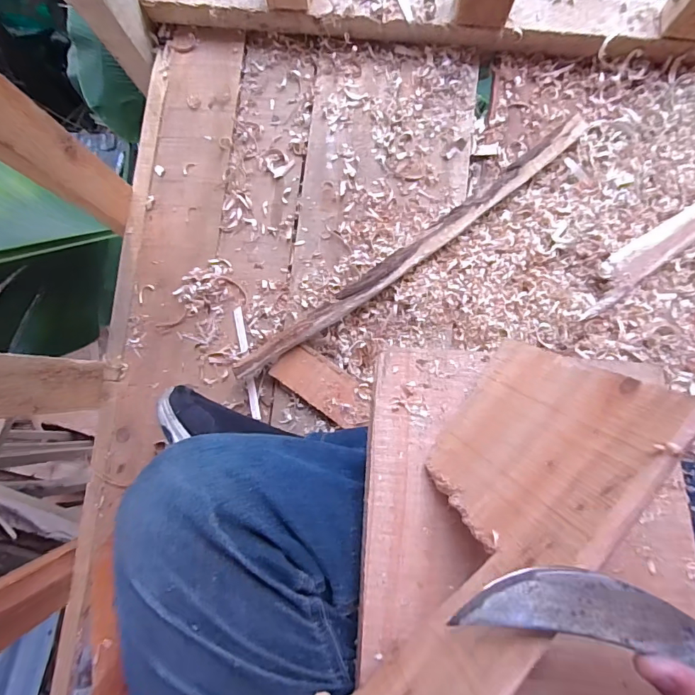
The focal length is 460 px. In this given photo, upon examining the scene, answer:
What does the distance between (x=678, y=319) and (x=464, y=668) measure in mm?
398

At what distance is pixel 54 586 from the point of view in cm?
45.5

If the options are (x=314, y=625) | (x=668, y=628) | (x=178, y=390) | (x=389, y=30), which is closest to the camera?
(x=668, y=628)

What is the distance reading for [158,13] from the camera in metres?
0.474

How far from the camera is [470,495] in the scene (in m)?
0.264

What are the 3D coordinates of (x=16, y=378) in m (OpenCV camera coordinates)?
(-0.272, 0.025, 0.363)

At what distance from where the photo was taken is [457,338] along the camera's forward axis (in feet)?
1.573

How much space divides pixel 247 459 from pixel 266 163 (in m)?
0.337

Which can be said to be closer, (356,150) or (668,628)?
(668,628)

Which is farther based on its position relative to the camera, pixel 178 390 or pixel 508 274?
pixel 508 274

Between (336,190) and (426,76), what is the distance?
15.9 centimetres

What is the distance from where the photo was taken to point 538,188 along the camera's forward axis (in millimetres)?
485

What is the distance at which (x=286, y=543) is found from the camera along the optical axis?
28.3cm

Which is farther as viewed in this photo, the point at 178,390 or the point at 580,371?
the point at 178,390

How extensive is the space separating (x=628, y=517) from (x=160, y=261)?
46.1 cm

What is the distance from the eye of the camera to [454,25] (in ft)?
1.496

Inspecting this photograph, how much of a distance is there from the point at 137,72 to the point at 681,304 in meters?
0.637

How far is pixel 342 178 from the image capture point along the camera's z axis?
1.609ft

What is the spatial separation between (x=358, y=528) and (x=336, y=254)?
11.09 inches

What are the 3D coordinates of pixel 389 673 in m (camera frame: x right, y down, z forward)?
(0.020, 0.164, 0.246)

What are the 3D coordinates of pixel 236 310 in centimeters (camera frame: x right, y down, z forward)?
(-12.1, -4.1, 48.8)

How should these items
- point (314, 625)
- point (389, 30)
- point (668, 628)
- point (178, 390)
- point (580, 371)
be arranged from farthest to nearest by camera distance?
point (389, 30) → point (178, 390) → point (314, 625) → point (580, 371) → point (668, 628)

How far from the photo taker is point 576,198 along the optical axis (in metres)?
0.482
